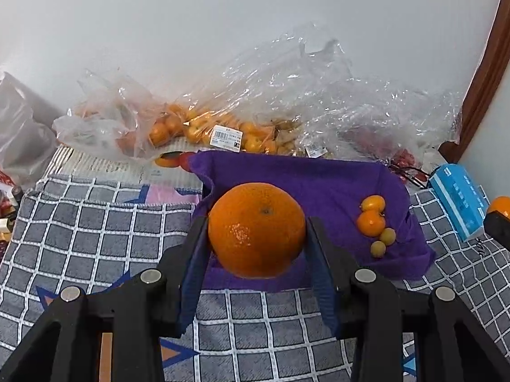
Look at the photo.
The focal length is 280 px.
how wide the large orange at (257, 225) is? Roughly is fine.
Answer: 39 mm
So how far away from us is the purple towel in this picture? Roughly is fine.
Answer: Somewhere near 459 mm.
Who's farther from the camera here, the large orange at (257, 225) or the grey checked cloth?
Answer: The grey checked cloth is further away.
